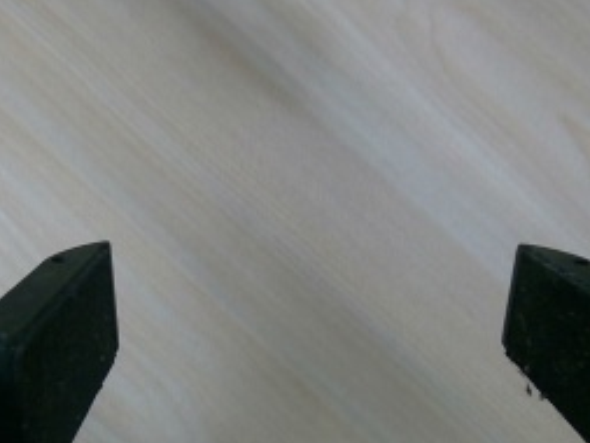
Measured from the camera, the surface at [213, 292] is 19.0 cm away.
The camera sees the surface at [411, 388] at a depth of 19.3 cm.
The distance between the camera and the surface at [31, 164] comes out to 19.0 cm.
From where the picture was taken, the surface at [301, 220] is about 19.7 cm away.
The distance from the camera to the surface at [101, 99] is 19.6 cm.
